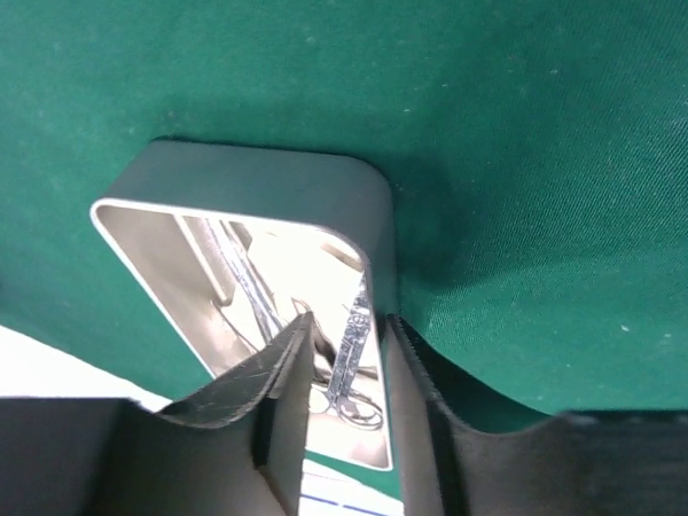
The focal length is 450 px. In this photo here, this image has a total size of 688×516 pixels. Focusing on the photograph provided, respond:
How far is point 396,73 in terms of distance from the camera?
10.5 cm

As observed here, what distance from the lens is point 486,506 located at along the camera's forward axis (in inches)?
1.89

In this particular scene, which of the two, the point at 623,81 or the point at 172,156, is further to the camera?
the point at 172,156

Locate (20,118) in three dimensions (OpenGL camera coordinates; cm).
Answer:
(-11.4, 4.9, -16.0)

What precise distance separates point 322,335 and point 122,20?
5.29 inches

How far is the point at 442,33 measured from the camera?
0.311ft

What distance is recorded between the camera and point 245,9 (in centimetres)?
10.4

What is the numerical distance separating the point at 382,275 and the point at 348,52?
0.061 meters

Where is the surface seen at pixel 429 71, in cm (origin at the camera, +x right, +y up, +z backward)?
(1.9, 4.2, -10.2)

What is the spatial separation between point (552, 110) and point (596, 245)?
0.149 ft

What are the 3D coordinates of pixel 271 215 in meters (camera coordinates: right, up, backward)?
(-0.018, 0.011, -0.113)

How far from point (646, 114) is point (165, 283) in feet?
0.514

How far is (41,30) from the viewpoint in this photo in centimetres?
12.7

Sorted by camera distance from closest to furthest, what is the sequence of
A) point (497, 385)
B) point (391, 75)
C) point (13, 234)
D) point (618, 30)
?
point (618, 30), point (391, 75), point (497, 385), point (13, 234)

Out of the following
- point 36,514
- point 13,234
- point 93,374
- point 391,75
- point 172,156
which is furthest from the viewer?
point 93,374

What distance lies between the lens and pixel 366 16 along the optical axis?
0.097 meters

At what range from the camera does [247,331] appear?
0.698 ft

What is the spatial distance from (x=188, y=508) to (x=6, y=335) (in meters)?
0.459

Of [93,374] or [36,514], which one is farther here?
[93,374]

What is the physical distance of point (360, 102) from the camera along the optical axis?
0.113 m

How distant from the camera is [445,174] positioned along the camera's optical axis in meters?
0.122

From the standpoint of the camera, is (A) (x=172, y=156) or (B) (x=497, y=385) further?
(B) (x=497, y=385)

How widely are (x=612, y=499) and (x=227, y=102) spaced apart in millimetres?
125
